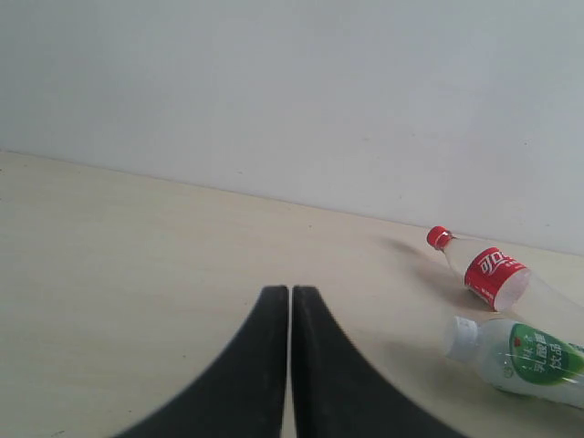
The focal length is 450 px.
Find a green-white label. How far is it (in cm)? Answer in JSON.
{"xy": [544, 360], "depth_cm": 37.5}
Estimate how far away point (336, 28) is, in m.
0.588
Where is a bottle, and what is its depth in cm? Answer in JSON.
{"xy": [516, 358], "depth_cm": 37.8}
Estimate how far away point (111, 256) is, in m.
0.489
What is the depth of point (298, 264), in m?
0.551
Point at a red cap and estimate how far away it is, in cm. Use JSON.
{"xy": [439, 237], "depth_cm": 61.5}
